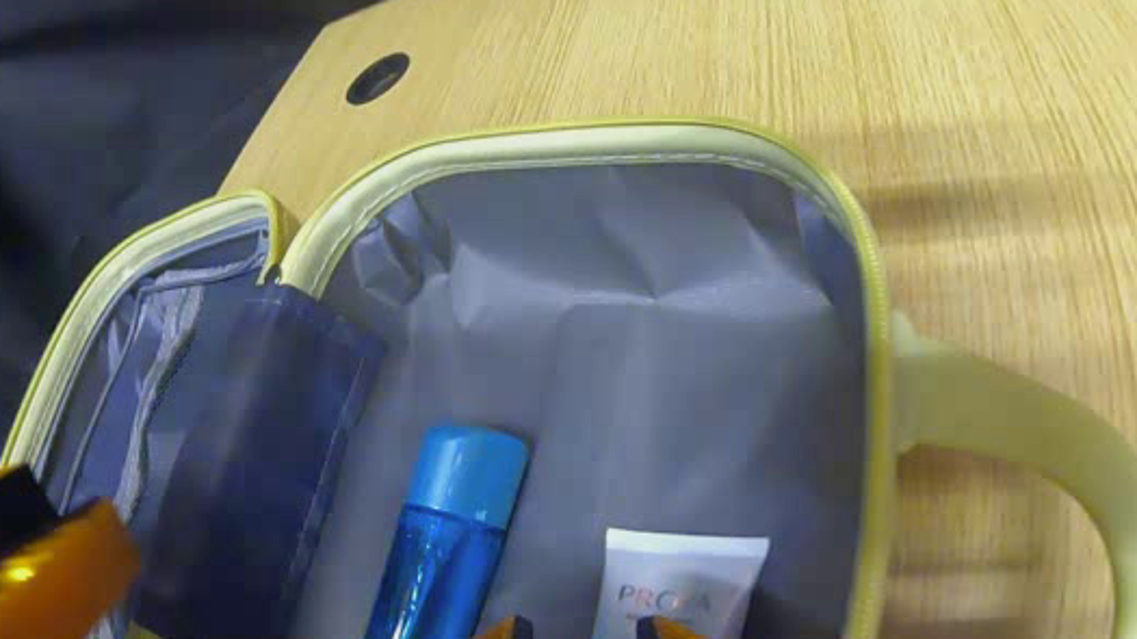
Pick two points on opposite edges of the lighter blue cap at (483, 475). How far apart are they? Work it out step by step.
Physical size ≈ 3.6 cm
Edge pixels: (418, 458), (519, 485)
Apparent size = √((519 − 418)² + (485 − 458)²) = 105 px
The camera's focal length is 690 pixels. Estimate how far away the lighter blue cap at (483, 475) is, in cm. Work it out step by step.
Distance = focal length × physical size ÷ apparent size = 690 × 3.6 ÷ 105 = 23.7 cm
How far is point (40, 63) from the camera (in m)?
0.48
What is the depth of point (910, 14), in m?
0.26
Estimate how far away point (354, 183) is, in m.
0.26
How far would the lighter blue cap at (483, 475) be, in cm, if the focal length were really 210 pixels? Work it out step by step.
Distance = focal length × physical size ÷ apparent size = 210 × 3.6 ÷ 105 = 7.2 cm
